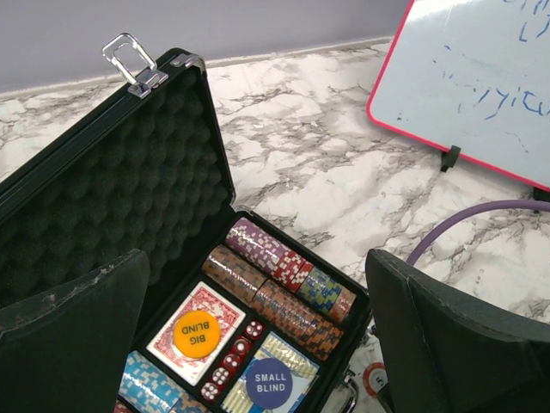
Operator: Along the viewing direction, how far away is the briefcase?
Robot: Approx. 41.5 centimetres
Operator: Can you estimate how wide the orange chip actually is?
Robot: Approx. 4.7 centimetres
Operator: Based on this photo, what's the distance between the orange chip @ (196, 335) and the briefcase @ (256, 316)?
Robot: Approx. 6.8 centimetres
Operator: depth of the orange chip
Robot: Approx. 38.9 centimetres
